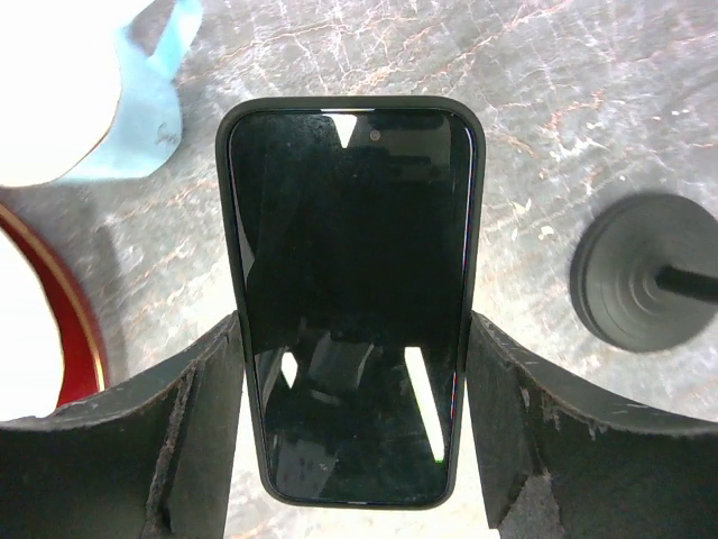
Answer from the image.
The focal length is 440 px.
Input: Hey, how wide's the phone in inches? Number only.
Output: 2.9
Input: Is the phone farther from the camera than the black round-based stand, or is it the other way around?
Output: black round-based stand
